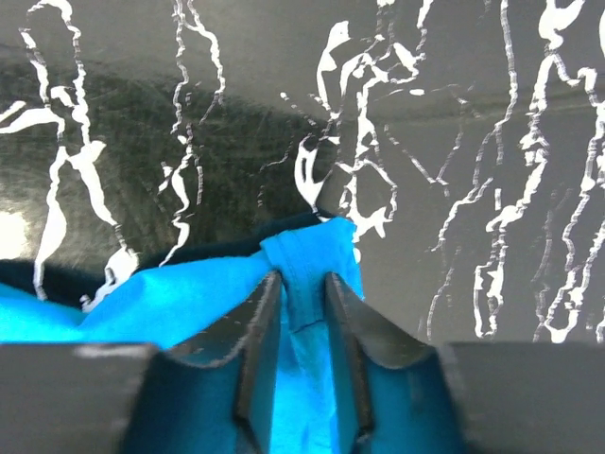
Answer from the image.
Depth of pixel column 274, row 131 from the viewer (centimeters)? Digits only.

15.7

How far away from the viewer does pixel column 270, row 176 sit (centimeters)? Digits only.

16.0

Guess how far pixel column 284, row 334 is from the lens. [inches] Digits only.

6.0

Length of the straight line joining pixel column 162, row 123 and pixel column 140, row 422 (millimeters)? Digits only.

131

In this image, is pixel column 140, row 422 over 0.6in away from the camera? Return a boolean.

True

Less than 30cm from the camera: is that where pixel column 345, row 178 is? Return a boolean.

True

